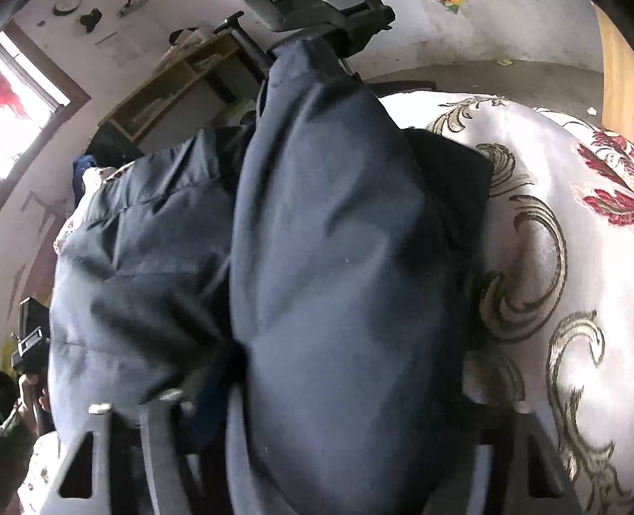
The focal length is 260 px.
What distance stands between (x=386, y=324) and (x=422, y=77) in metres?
1.523

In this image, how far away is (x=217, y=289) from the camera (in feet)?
0.396

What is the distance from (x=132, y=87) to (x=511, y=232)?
161.9 cm

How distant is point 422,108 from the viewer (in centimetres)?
17.6

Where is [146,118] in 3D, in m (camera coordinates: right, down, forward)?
(-0.619, -0.528, 0.716)

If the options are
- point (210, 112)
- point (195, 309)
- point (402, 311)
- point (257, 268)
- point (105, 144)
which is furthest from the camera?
point (210, 112)

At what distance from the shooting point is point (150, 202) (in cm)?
13.7

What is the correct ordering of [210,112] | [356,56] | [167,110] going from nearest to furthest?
[167,110]
[356,56]
[210,112]

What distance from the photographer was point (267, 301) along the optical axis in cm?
8.8

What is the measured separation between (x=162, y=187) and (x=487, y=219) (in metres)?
0.180

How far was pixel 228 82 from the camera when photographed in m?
1.438

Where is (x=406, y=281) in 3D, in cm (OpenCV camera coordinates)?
(2.4, 0.6, 6.8)

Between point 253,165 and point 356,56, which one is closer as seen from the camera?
point 253,165

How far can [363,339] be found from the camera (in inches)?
2.48

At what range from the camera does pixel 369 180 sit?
0.246 feet

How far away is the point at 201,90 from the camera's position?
1.355 metres

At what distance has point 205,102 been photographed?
1389mm

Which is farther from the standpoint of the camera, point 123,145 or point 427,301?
point 123,145

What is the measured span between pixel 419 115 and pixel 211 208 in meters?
0.166

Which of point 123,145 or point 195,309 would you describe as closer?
point 195,309

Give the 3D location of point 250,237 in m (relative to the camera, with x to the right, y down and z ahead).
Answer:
(-0.024, -0.007, 0.094)

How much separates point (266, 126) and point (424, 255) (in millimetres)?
74

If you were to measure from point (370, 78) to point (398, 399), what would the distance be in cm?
171.9
